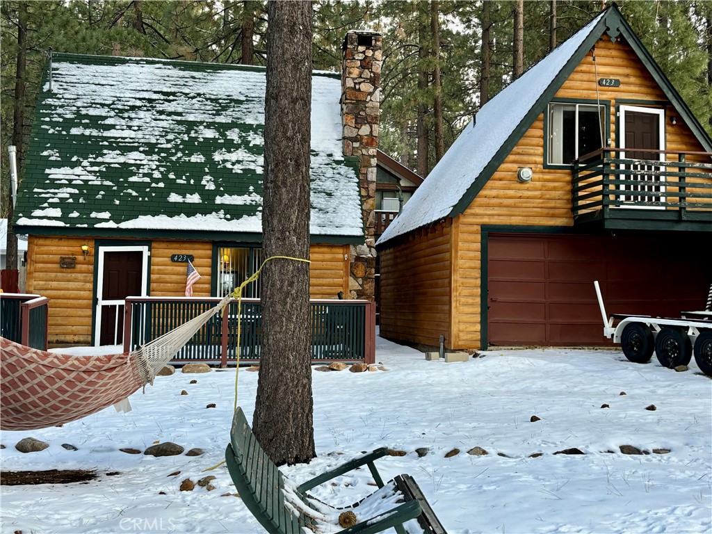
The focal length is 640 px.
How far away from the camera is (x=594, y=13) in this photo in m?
22.9

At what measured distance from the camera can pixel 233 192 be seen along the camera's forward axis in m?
14.5

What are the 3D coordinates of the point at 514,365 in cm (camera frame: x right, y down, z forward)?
(280, 174, 1134)

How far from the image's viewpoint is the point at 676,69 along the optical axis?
20.3m

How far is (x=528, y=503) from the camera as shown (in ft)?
14.4

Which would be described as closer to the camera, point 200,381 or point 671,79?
point 200,381

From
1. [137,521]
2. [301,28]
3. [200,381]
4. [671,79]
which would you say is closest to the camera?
[137,521]

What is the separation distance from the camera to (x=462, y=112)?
3000 centimetres

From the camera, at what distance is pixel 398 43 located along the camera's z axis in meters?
27.4

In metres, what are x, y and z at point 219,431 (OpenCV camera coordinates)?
(-1.41, 1.69, 6.59)

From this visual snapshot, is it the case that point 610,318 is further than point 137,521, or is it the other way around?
point 610,318

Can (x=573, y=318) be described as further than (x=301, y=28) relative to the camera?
Yes

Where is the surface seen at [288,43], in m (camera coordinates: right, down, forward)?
(-0.59, -1.97, 5.65)

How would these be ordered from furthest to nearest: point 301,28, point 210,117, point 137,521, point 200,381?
point 210,117
point 200,381
point 301,28
point 137,521

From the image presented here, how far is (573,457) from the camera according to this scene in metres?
5.46

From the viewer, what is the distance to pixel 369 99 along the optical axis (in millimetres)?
16516

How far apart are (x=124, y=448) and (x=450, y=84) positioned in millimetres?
23701

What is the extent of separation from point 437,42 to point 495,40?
7.45 metres

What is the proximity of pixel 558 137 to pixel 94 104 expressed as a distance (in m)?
11.1

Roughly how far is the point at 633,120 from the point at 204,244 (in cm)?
995

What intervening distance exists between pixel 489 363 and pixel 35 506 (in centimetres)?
835

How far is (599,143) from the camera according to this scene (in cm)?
1420

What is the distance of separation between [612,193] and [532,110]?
2391 millimetres
